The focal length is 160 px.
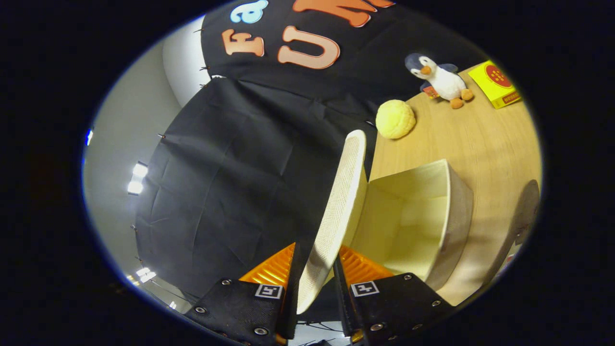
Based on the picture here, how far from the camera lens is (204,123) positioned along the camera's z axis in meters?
0.779

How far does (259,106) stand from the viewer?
0.867m

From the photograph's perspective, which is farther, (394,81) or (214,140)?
(214,140)

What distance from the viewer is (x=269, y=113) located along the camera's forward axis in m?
0.890

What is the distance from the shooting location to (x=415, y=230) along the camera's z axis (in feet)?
1.031

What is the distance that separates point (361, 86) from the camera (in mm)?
697

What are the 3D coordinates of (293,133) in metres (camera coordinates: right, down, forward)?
(-0.119, -0.329, 0.940)

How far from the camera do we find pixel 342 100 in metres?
0.886

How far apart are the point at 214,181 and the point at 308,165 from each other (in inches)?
22.15

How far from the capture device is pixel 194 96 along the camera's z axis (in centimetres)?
76.5

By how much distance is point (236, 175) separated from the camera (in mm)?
800

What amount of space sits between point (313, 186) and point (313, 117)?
509 mm

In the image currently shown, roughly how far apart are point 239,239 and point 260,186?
359 mm

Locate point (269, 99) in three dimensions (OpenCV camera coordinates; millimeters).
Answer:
(-284, -602, 888)

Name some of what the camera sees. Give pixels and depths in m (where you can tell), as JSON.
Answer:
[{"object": "cream storage box", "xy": [447, 211]}, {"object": "yellow round bun-like toy", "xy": [395, 119], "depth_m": 0.452}, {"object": "plush penguin", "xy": [439, 79]}, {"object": "yellow carton", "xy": [497, 84]}, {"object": "table", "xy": [480, 139]}]

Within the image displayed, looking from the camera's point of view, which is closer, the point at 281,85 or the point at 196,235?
the point at 196,235

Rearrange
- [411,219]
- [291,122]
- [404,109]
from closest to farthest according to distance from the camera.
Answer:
[411,219], [404,109], [291,122]

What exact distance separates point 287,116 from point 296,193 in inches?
22.35
